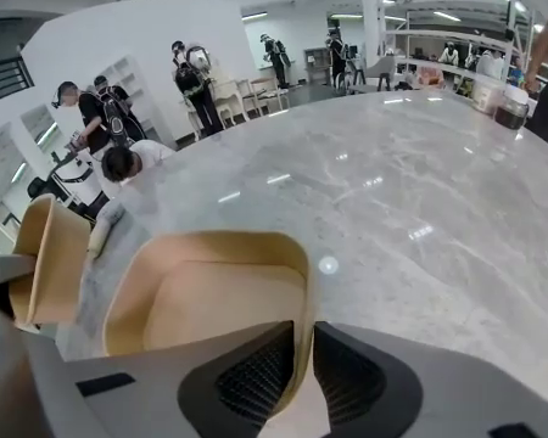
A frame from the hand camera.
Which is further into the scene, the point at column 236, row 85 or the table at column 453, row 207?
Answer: It's the point at column 236, row 85.
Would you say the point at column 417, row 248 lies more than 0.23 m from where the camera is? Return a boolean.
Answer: false
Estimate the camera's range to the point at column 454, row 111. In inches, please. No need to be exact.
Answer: About 12 in.
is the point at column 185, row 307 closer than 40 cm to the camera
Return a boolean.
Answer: true
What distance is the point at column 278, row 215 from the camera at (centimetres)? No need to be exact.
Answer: Around 20 cm.
